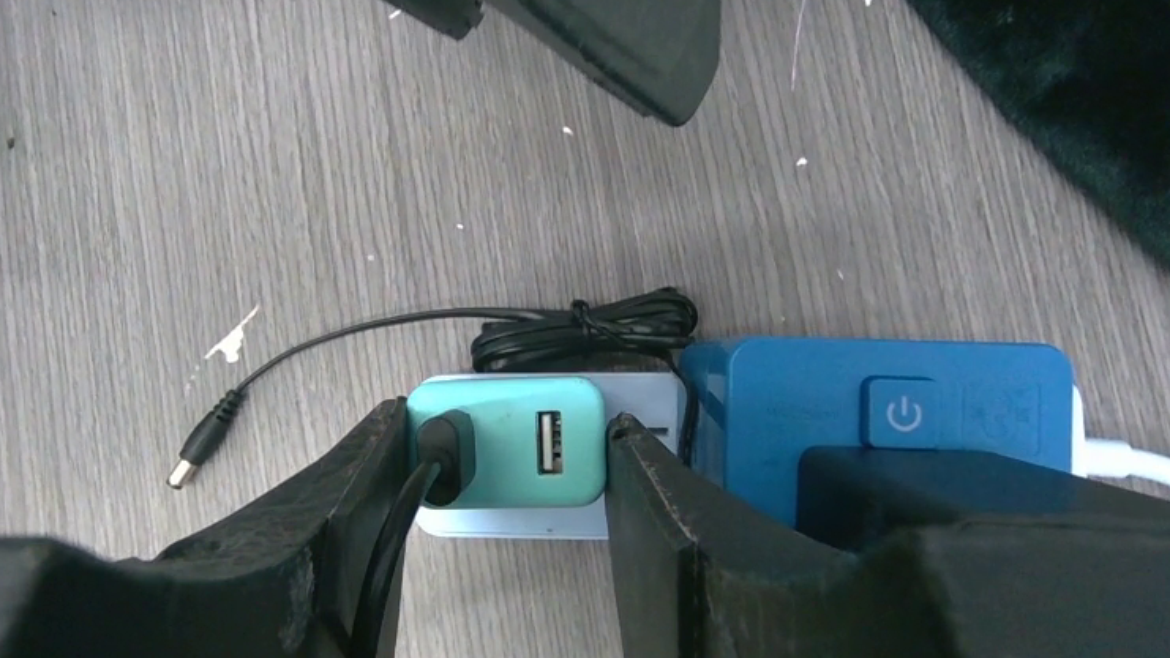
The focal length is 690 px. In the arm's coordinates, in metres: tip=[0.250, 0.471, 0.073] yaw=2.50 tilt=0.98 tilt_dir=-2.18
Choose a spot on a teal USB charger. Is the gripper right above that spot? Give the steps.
Teal USB charger: at (540, 418)
Spot straight below the gripper: (511, 427)
Gap right in the image ≈ 0.007 m
Gap up in the image ≈ 0.001 m
Image right, in the arm's axes = (cos(yaw), sin(yaw)) = (cos(2.50), sin(2.50)) = (-0.801, 0.598)
Image up, in the arm's axes = (-sin(yaw), cos(yaw)) = (-0.598, -0.801)
Move = gap right * image right + gap up * image up = 0.007 * (-0.801, 0.598) + 0.001 * (-0.598, -0.801) = (-0.006, 0.003) m
New position = tip + move = (0.250, 0.471) + (-0.006, 0.003) = (0.244, 0.474) m
Distance to move = sqrt((-0.006)^2 + 0.003^2) = 0.007 m
Lined up (within 0.02 m)? 0.007 < 0.02, so yes
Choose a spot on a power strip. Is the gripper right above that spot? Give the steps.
Power strip: at (643, 395)
Spot straight below the gripper: (511, 427)
Gap right in the image ≈ 0.033 m
Gap up in the image ≈ 0.008 m
Image right, in the arm's axes = (cos(yaw), sin(yaw)) = (cos(2.50), sin(2.50)) = (-0.801, 0.598)
Image up, in the arm's axes = (-sin(yaw), cos(yaw)) = (-0.598, -0.801)
Move = gap right * image right + gap up * image up = 0.033 * (-0.801, 0.598) + 0.008 * (-0.598, -0.801) = (-0.031, 0.013) m
New position = tip + move = (0.250, 0.471) + (-0.031, 0.013) = (0.219, 0.484) m
Distance to move = sqrt((-0.031)^2 + 0.013^2) = 0.034 m
Lined up (within 0.02 m)? 0.034 >= 0.02, so no
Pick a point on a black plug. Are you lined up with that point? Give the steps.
Black plug: at (447, 447)
Spot straight below the gripper: (511, 427)
Gap right in the image ≈ -0.010 m
Gap up in the image ≈ -0.004 m
Image right, in the arm's axes = (cos(yaw), sin(yaw)) = (cos(2.50), sin(2.50)) = (-0.801, 0.598)
Image up, in the arm's axes = (-sin(yaw), cos(yaw)) = (-0.598, -0.801)
Move = gap right * image right + gap up * image up = -0.010 * (-0.801, 0.598) + (-0.004) * (-0.598, -0.801) = (0.010, -0.003) m
New position = tip + move = (0.250, 0.471) + (0.010, -0.003) = (0.260, 0.468) m
Distance to move = sqrt(0.010^2 + (-0.003)^2) = 0.010 m
Lined up (within 0.02 m)? 0.010 < 0.02, so yes
